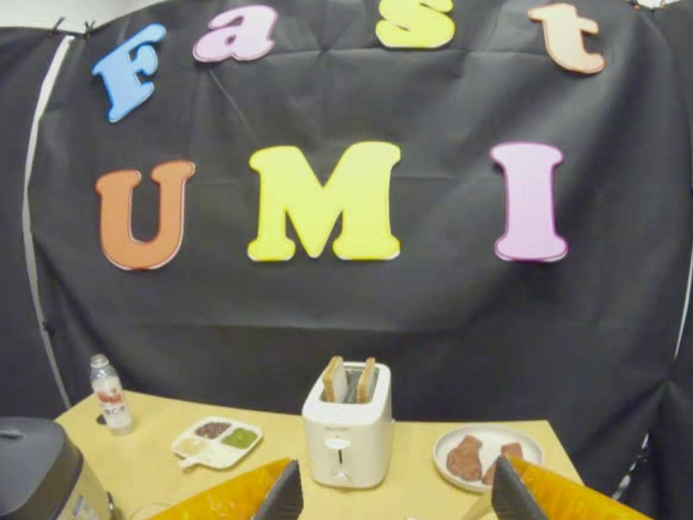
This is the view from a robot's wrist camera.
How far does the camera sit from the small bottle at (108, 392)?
Depth: 25.4 in.
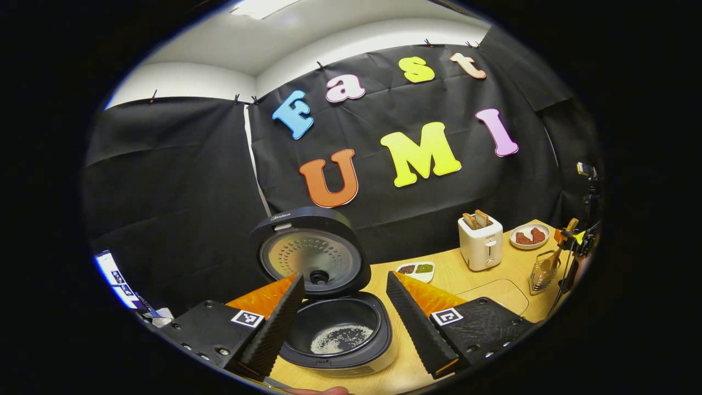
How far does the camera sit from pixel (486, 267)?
Depth: 14.7 in.
